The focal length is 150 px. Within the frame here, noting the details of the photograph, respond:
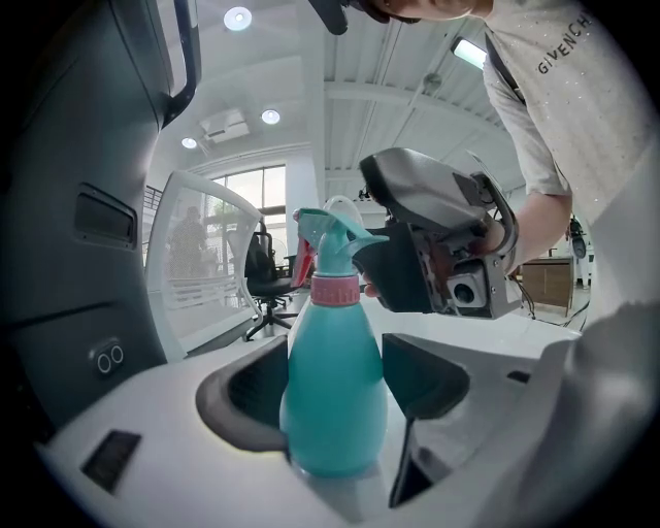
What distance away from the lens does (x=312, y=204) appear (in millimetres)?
4610

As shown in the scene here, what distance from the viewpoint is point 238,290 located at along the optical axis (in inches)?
25.30

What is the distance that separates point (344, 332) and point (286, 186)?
5.364m

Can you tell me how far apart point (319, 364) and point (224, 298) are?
614mm

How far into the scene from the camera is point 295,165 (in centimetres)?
450.6

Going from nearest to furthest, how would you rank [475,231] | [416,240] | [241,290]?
1. [475,231]
2. [416,240]
3. [241,290]

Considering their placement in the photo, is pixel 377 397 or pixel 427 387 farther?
pixel 377 397

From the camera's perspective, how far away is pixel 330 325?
3.86 inches

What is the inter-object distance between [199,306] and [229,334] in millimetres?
145

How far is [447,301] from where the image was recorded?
12.3 centimetres

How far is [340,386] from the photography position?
0.285 ft

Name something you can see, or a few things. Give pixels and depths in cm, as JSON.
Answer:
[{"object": "teal plastic spray bottle", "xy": [335, 345], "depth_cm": 9.4}]

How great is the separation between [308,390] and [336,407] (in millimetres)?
23

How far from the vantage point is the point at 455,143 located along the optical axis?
2.075 meters

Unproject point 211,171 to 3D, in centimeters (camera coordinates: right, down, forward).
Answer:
(-429.1, -325.9, 426.2)

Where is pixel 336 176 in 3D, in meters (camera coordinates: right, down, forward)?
(0.096, -1.873, 3.131)

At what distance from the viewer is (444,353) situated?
0.062 m

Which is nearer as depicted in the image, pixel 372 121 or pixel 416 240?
pixel 416 240
